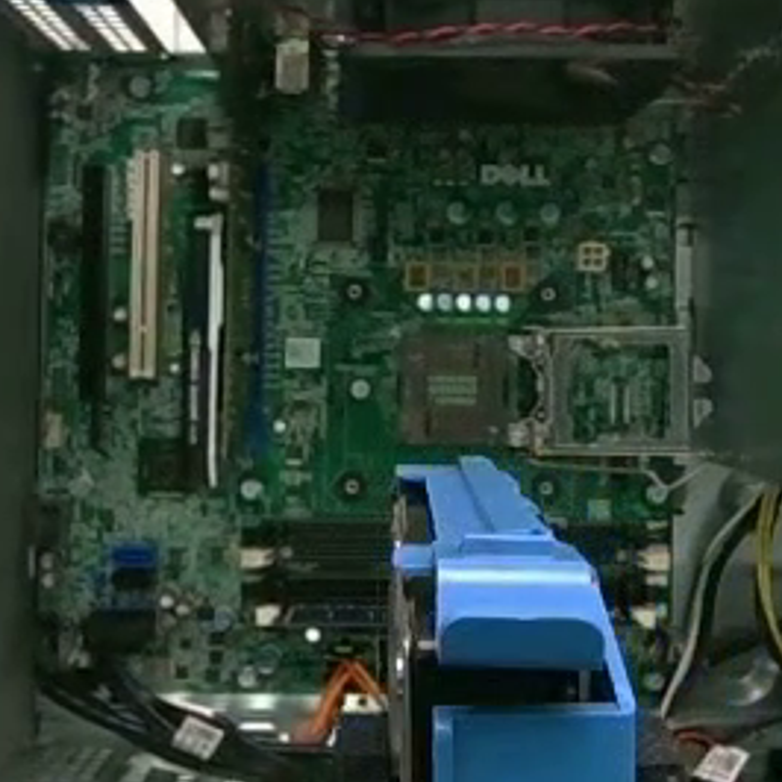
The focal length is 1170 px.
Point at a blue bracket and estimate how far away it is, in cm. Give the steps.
Pixel: (533, 777)
Opposite edges: (433, 722), (632, 704)
Size in the image = sqrt((632 - 433)^2 + (722 - 704)^2) = 200 px
True size: about 2.1 cm
Depth = focal length * true size / size in the image = 1170 * 2.1 / 200 = 12.3 cm
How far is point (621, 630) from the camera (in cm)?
44.9
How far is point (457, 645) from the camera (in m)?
0.120
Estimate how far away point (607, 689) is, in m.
0.126
